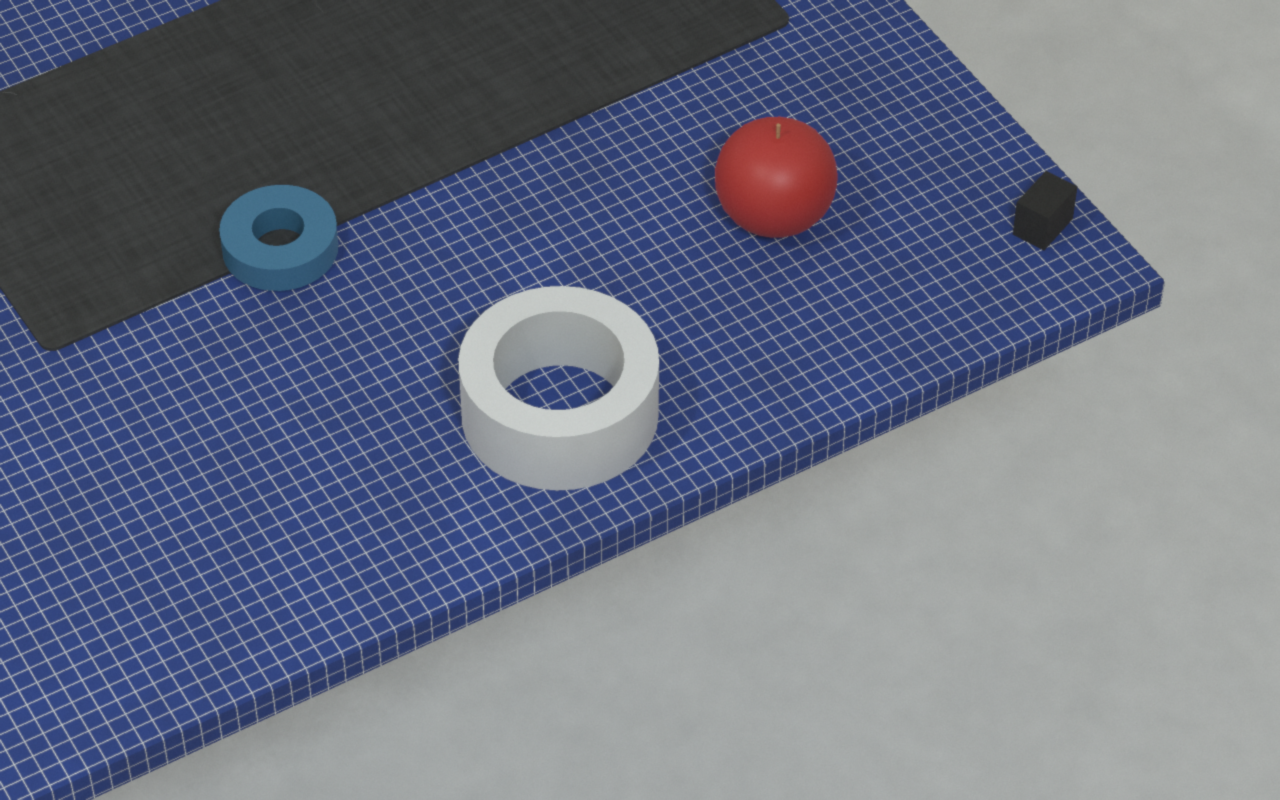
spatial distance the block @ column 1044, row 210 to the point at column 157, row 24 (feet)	1.9
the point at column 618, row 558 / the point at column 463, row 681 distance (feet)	0.6
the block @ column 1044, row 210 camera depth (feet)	6.9
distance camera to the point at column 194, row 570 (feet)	6.4
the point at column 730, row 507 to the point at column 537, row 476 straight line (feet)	3.2
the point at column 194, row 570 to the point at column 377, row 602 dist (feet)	0.4
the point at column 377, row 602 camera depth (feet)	6.4
